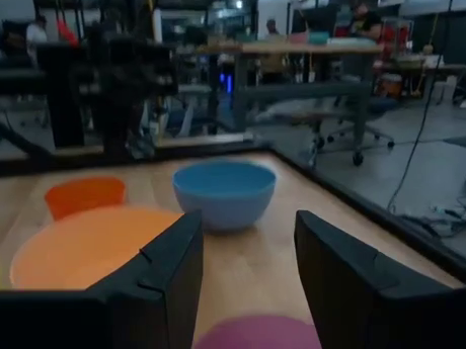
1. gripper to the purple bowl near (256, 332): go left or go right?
right
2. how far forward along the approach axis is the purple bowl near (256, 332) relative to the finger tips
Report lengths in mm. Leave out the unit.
132
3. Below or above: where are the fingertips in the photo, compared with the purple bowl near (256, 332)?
above
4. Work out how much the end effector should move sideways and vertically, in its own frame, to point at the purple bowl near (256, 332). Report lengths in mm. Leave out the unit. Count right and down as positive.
[29, 191]
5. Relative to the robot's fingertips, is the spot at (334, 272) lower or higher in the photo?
lower
